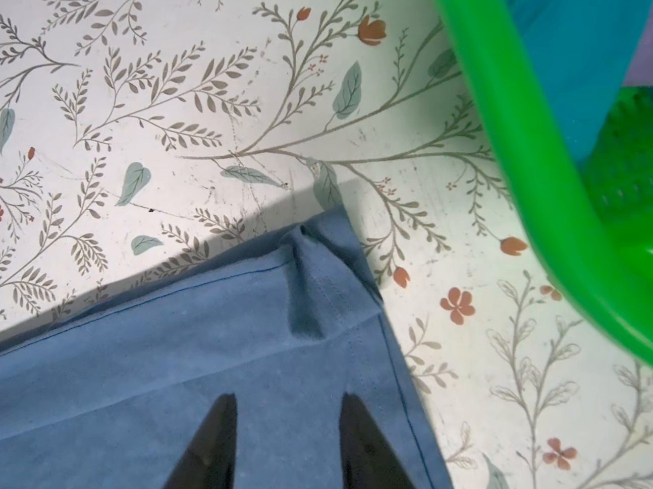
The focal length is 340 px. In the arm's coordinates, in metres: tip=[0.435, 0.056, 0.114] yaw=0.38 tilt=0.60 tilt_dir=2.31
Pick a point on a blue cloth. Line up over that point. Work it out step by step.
Blue cloth: at (46, 436)
Where the gripper would land: (326, 335)
Offset right in the image ≈ -0.193 m
Offset up in the image ≈ -0.075 m
Image right, in the arm's axes = (cos(yaw), sin(yaw)) = (cos(0.38), sin(0.38)) = (0.929, 0.371)
Image up, in the arm's axes = (-sin(yaw), cos(yaw)) = (-0.371, 0.929)
Move = offset right * image right + offset up * image up = -0.193 * (0.929, 0.371) + (-0.075) * (-0.371, 0.929) = (-0.151, -0.141) m
Target = tip + move = (0.435, 0.056) + (-0.151, -0.141) = (0.284, -0.085) m
Length of the move = sqrt((-0.151)^2 + (-0.141)^2) = 0.207 m
Lined up already (within 0.02 m)? 0.207 >= 0.02, so no
